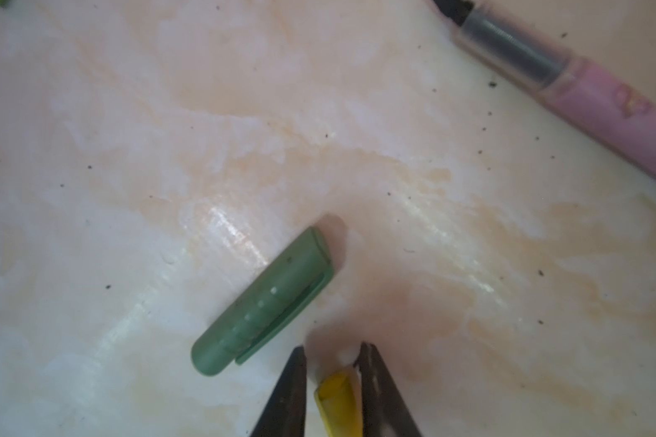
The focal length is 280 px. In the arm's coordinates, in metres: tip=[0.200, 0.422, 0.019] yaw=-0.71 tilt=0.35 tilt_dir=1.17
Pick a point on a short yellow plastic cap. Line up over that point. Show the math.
Short yellow plastic cap: at (340, 413)
Spot straight below the gripper: (331, 353)
Gap right in the image ~ 0.004 m
Gap up in the image ~ -0.014 m
Image right, in the arm's axes = (cos(yaw), sin(yaw)) = (cos(-0.71), sin(-0.71)) = (0.758, -0.652)
Image up, in the arm's axes = (-sin(yaw), cos(yaw)) = (0.652, 0.758)
Move = gap right * image right + gap up * image up = 0.004 * (0.758, -0.652) + (-0.014) * (0.652, 0.758) = (-0.006, -0.013) m
New position = tip + move = (0.200, 0.422) + (-0.006, -0.013) = (0.194, 0.409) m
Distance to move = sqrt((-0.006)**2 + (-0.013)**2) = 0.014 m
Lined up before the move (within 0.02 m)? 0.014 < 0.02, so yes
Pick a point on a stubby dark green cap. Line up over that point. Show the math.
Stubby dark green cap: at (264, 305)
Spot straight below the gripper: (331, 353)
Gap right in the image ~ -0.019 m
Gap up in the image ~ 0.022 m
Image right, in the arm's axes = (cos(yaw), sin(yaw)) = (cos(-0.71), sin(-0.71)) = (0.758, -0.652)
Image up, in the arm's axes = (-sin(yaw), cos(yaw)) = (0.652, 0.758)
Move = gap right * image right + gap up * image up = -0.019 * (0.758, -0.652) + 0.022 * (0.652, 0.758) = (0.000, 0.029) m
New position = tip + move = (0.200, 0.422) + (0.000, 0.029) = (0.200, 0.451) m
Distance to move = sqrt(0.000**2 + 0.029**2) = 0.029 m
Lined up before the move (within 0.02 m)? 0.029 >= 0.02, so no
